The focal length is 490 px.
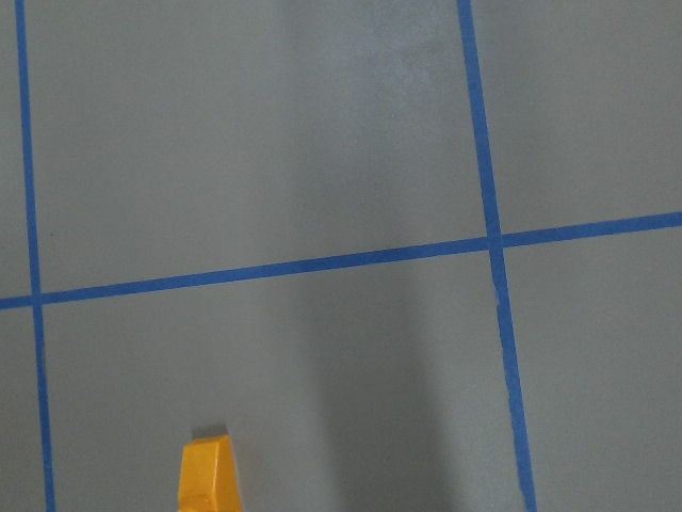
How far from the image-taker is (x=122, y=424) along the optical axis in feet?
1.394

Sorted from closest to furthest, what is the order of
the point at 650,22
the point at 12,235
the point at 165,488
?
1. the point at 650,22
2. the point at 165,488
3. the point at 12,235

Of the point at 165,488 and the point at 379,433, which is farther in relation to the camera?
the point at 165,488

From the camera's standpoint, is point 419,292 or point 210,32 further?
point 210,32

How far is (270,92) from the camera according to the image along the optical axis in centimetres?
40.7

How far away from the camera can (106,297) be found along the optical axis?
17.03 inches

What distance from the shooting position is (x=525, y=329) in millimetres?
360

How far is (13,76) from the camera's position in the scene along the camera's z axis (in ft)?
1.512

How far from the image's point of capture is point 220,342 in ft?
1.342

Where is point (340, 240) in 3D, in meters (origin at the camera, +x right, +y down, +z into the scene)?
(-0.001, -0.011, 0.391)

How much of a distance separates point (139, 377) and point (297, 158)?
0.231 meters

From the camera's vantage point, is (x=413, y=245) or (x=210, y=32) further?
(x=210, y=32)

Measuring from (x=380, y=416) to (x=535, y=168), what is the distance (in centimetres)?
22.0

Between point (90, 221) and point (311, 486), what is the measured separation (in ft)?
0.973

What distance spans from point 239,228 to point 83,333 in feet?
0.564

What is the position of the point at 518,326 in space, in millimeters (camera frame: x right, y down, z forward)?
(129, 53, 361)

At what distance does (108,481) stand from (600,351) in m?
0.414

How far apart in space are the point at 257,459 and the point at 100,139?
308 mm

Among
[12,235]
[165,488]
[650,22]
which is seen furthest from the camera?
[12,235]

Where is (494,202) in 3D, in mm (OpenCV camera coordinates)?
(114, -39, 368)

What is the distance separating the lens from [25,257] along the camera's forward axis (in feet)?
1.480

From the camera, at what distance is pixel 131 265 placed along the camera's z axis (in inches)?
16.87

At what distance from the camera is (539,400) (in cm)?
35.7
